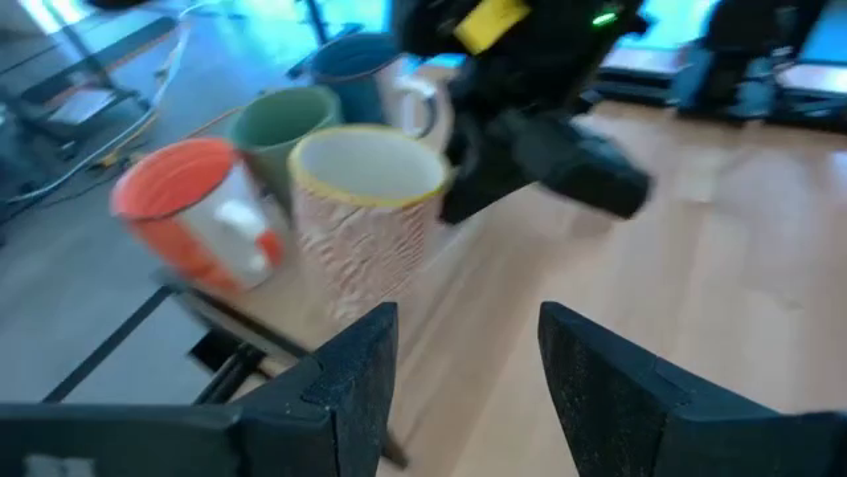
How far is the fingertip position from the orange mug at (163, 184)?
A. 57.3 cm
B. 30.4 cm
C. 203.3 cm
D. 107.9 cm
B
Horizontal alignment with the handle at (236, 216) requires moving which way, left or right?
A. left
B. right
A
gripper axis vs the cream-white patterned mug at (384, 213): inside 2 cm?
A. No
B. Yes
A
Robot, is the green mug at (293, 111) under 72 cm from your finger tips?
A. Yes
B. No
A
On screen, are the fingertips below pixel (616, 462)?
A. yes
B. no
B
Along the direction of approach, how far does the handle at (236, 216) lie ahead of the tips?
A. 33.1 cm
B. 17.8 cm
B
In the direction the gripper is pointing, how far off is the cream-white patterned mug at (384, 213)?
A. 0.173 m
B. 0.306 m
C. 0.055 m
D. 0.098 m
D
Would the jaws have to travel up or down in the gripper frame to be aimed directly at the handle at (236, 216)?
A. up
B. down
B
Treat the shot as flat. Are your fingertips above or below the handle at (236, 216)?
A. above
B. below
B
